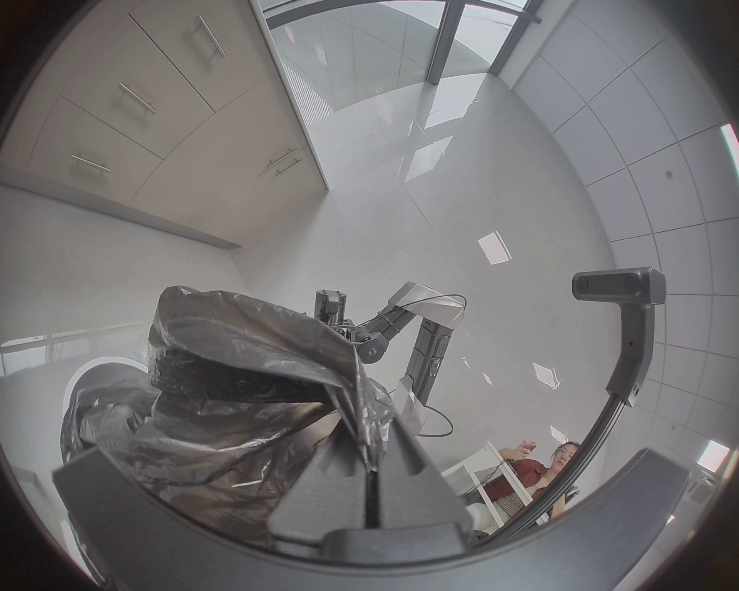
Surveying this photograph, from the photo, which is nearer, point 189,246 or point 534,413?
point 189,246

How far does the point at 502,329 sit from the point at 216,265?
183.2cm

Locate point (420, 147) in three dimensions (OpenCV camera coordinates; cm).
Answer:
(34.7, -101.1, 114.1)

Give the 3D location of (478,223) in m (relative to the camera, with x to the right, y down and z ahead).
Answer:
(0.712, -0.475, 1.159)

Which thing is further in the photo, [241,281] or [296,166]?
[241,281]

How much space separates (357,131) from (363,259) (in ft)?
3.03

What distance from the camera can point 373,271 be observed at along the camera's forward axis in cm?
116.5

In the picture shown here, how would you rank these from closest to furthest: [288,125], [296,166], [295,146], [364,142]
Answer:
[288,125]
[295,146]
[296,166]
[364,142]

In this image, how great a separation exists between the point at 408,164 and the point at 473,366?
1.40m

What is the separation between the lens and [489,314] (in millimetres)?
1181

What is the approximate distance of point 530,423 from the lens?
1.22 metres

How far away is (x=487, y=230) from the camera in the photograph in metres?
1.16

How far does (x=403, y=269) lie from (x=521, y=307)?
884 millimetres

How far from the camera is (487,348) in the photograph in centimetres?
119.0

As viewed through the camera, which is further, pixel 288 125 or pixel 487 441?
pixel 487 441

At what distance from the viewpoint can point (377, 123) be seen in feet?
3.71

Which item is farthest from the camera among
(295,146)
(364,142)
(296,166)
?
(364,142)

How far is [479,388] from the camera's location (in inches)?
47.35

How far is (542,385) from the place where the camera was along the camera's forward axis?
1.20 metres

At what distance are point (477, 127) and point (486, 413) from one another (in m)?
2.18

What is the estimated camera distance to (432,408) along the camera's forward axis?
45.41 inches

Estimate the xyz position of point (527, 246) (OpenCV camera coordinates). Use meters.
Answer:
(1.126, -0.357, 1.165)

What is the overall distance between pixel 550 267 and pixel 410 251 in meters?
1.12
